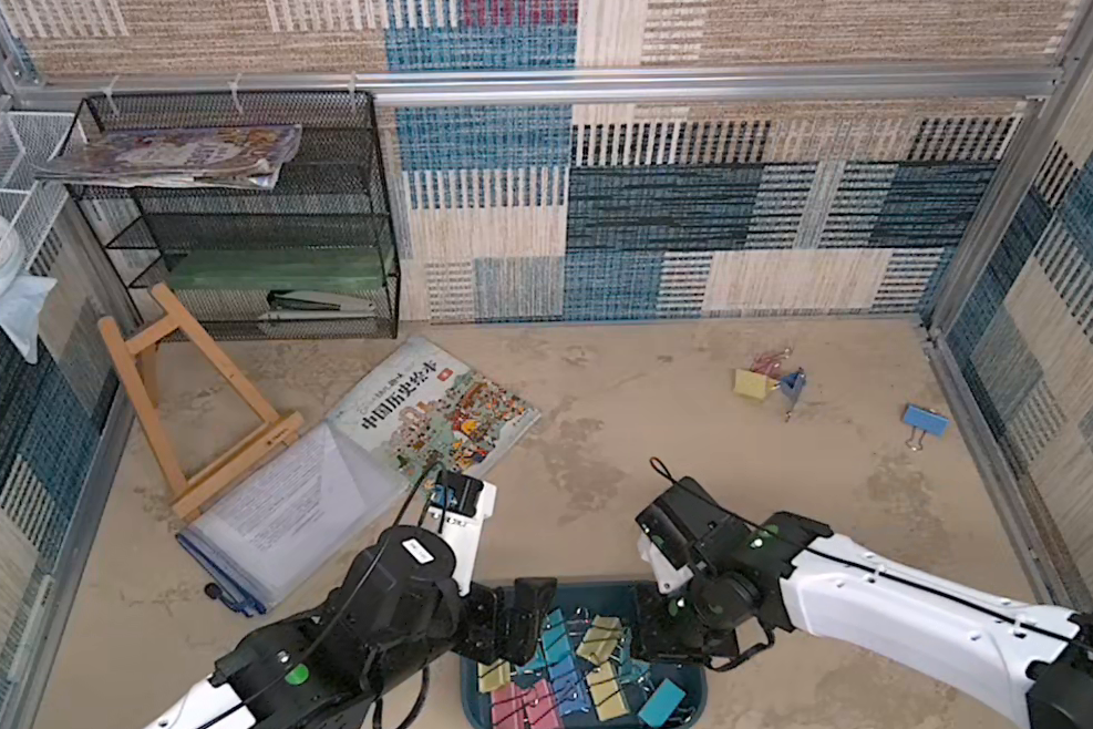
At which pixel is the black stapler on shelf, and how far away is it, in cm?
(281, 299), 112.4 cm
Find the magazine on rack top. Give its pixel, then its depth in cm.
(251, 156), 88.5 cm
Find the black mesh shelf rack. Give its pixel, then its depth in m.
(307, 254), 1.105 m
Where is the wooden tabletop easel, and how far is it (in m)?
(189, 501), 0.992 m
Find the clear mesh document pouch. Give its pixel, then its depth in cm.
(268, 542), 100.5 cm
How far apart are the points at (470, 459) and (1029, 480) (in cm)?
71.3
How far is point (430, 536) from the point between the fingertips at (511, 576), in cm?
18.8
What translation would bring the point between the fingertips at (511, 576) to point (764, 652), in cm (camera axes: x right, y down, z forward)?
21.0, 4.9, -6.3
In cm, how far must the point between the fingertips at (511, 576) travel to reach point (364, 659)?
22.9
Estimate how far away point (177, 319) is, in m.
0.950
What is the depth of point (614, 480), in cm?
106.5
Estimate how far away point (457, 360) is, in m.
1.167
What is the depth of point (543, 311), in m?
1.257
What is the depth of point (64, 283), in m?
1.088
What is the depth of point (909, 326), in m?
1.236
